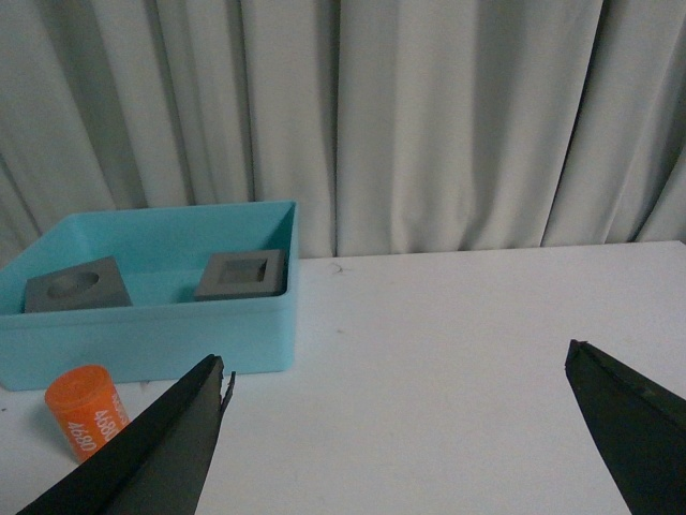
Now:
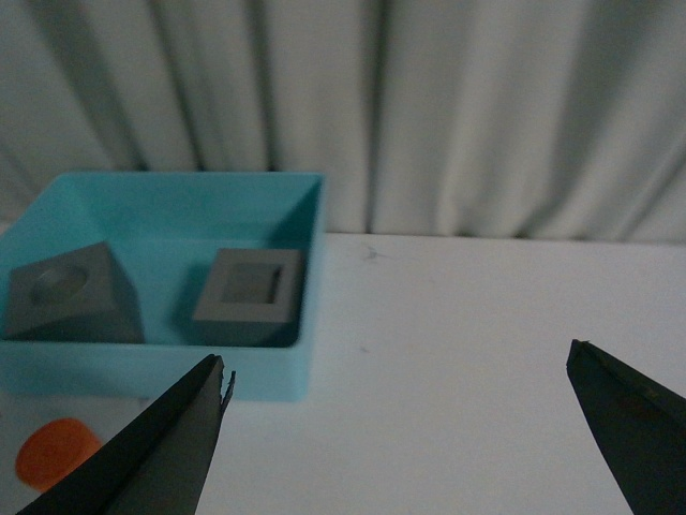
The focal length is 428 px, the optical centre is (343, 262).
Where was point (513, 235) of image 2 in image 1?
[456, 248]
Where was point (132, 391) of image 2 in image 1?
[136, 370]
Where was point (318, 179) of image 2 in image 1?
[293, 204]
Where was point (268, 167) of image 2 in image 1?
[251, 201]
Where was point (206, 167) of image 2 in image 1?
[199, 204]
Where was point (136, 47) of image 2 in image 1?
[149, 103]
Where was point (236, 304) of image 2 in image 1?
[230, 284]
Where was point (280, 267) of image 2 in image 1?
[265, 261]
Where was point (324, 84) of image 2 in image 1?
[293, 126]
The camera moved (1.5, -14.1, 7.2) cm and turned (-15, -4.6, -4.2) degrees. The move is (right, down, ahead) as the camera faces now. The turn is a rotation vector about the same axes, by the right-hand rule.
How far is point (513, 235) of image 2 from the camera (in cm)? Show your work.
Match in image 1: (456, 248)
Lens distortion: small
Corrected for the turn = (456, 248) rotated by (15, 4.6, 4.2) degrees = (505, 141)
Disparity in y = 141 - 235 = -94 px
Pixels from centre = 141 - 262 = -121 px
Depth = (focal length * move down - pixels from centre * move ahead) / disparity = (428 * (-14.1) - (-121) * 7.2) / (-94) = (-6034.8 - (-871.2)) / (-94) = -5163.6 / (-94) = 54.9 cm
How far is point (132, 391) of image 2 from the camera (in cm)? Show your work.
Match in image 1: (136, 370)
Lens distortion: small
Corrected for the turn = (136, 370) rotated by (15, 4.6, 4.2) degrees = (179, 241)
Disparity in y = 241 - 391 = -150 px
Pixels from centre = 241 - 262 = -21 px
Depth = (focal length * move down - pixels from centre * move ahead) / disparity = (428 * (-14.1) - (-21) * 7.2) / (-150) = (-6034.8 - (-151.2)) / (-150) = -5883.6 / (-150) = 39.2 cm
